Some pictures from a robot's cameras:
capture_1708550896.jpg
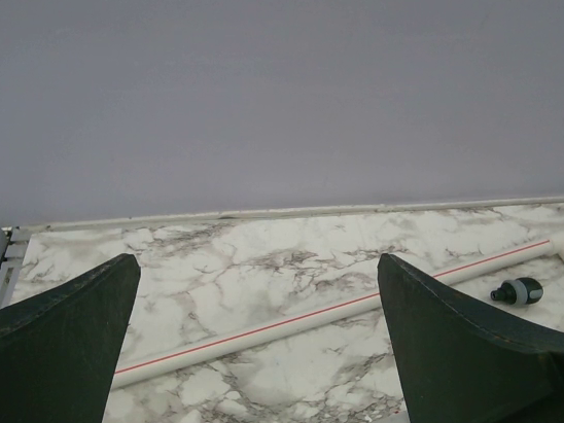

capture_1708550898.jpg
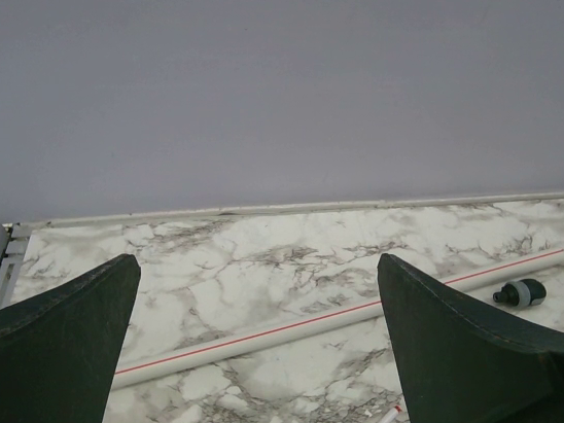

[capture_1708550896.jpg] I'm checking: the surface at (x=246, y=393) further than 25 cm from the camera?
yes
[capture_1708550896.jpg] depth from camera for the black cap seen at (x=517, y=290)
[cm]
The black cap seen at (x=517, y=290) sits about 55.5 cm away.
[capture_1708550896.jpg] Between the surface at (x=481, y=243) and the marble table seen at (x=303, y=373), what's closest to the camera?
It's the marble table seen at (x=303, y=373).
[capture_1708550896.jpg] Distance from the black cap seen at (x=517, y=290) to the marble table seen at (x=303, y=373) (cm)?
Looks like 31.4 cm.
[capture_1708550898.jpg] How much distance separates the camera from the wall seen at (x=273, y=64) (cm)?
It's about 46.4 cm away.
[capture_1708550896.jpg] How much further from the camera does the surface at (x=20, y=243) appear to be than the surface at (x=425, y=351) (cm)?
It's 51.2 cm deeper.
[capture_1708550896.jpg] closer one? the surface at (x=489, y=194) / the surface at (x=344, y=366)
The surface at (x=344, y=366), by the look of it.
